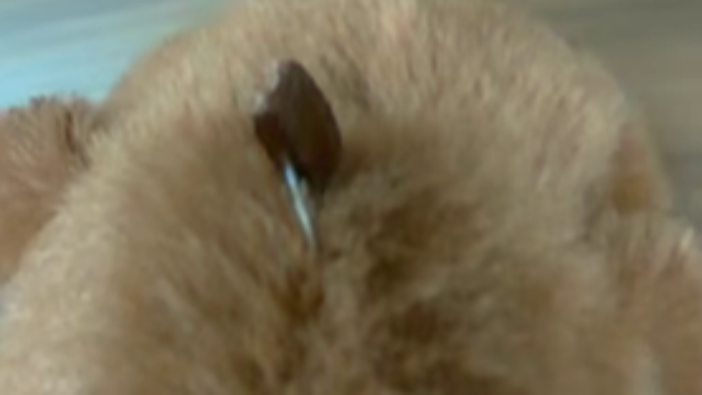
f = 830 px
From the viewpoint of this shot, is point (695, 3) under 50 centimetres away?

yes

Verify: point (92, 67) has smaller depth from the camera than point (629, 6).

no

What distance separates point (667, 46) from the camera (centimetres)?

31.6

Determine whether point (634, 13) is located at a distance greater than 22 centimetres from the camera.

yes

